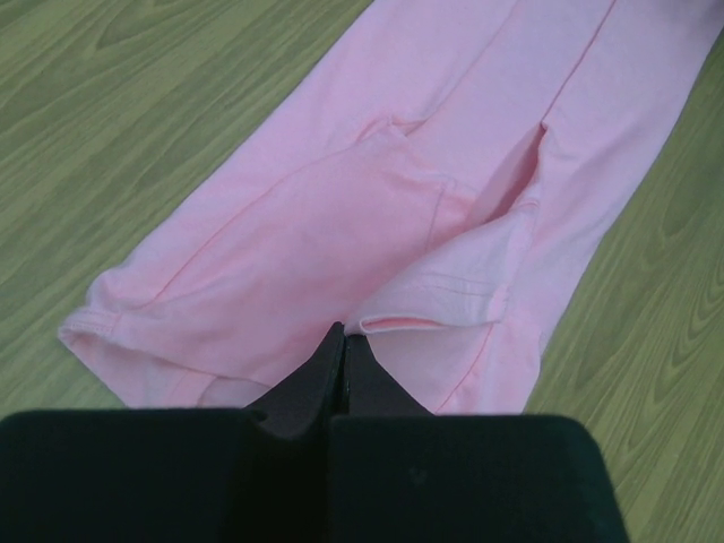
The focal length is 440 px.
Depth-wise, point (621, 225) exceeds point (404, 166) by 0.061 m.
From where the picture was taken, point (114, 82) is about 0.259 m away.
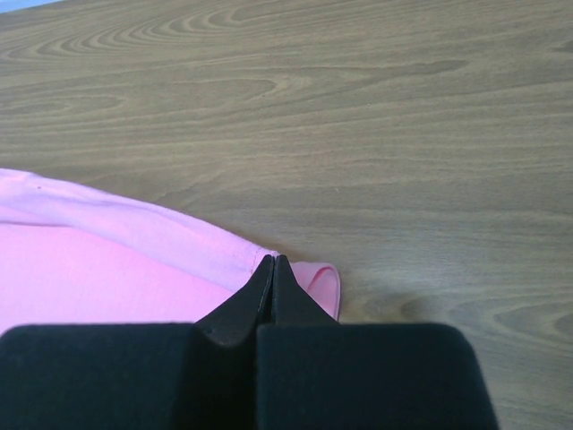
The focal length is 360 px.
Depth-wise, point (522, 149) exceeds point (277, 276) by 0.095 m.
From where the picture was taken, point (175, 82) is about 0.311 m away.
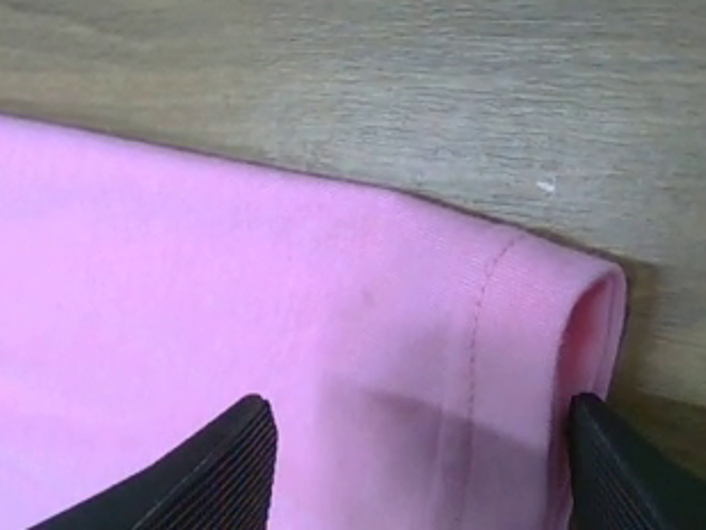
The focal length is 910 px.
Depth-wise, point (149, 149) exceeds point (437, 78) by 0.038 m.
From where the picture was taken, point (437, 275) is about 0.159 m away.
